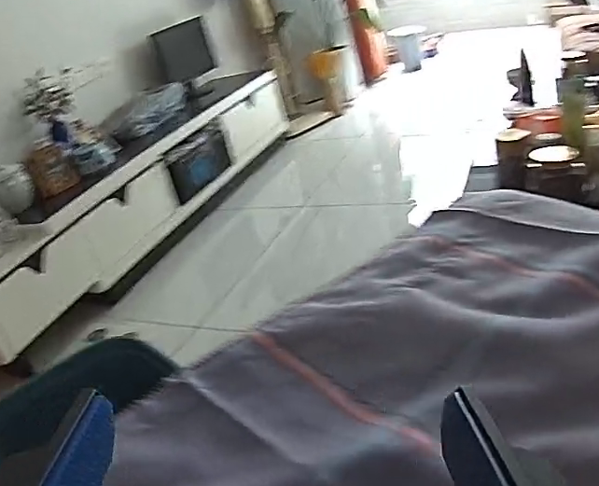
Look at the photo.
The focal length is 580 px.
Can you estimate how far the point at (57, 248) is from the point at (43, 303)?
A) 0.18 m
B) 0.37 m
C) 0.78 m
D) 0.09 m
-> A) 0.18 m
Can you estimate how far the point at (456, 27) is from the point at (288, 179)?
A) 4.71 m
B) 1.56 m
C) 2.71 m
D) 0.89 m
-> C) 2.71 m
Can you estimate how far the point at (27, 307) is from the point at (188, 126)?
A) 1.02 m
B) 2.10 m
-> A) 1.02 m
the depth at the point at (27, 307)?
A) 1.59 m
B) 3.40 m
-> A) 1.59 m
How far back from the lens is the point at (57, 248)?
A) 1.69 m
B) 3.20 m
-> A) 1.69 m
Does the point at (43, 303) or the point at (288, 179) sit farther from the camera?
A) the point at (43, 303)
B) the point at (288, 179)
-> B) the point at (288, 179)
